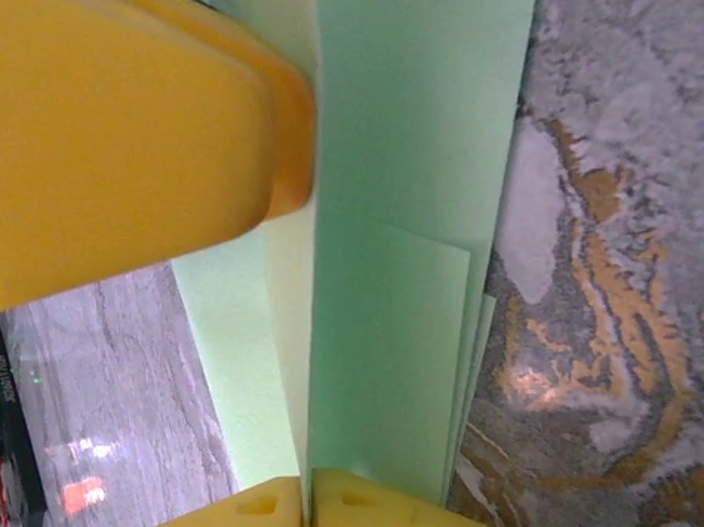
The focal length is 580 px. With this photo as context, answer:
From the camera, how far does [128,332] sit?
18.3cm

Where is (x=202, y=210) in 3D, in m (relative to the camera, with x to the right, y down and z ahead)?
(-0.014, -0.005, 0.052)

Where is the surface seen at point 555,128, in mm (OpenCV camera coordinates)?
(23, -15, 68)

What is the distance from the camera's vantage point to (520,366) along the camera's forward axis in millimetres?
73

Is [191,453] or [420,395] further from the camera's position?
[191,453]

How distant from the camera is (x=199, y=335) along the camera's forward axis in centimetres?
13.8

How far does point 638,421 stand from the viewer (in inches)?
2.45

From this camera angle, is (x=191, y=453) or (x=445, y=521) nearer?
(x=445, y=521)

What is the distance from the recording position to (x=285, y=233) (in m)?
0.102

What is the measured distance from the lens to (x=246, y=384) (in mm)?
123

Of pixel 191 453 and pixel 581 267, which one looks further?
pixel 191 453

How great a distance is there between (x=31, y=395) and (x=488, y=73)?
338 mm

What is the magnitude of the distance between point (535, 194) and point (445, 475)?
4.0 cm

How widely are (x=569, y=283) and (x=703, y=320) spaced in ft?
0.045

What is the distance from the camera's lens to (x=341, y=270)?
8.9 centimetres

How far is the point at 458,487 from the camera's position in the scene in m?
0.081

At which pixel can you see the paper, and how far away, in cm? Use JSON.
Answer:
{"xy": [408, 148], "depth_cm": 8.0}
